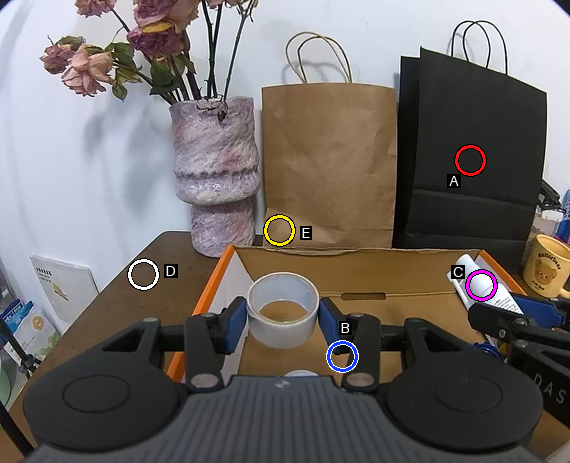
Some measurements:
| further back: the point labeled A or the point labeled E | the point labeled E |
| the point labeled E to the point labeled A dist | 313 millimetres |
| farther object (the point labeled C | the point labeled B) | the point labeled B |
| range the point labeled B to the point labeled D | 309 millimetres |
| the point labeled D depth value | 367 millimetres |
